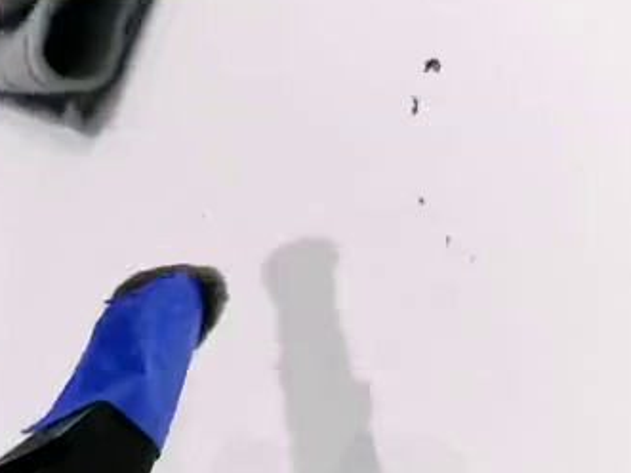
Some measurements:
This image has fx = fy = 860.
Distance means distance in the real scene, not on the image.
Prompt: Distance from point [534, 77] to point [557, 185]?
Response: Roughly 1.8 cm in a straight line.

Prompt: Which of these two is further from the camera: point [317, 300], point [553, 121]?
Response: Point [317, 300].

Prompt: how far apart point [616, 355] and point [424, 290]
Response: Roughly 3.2 cm in a straight line.

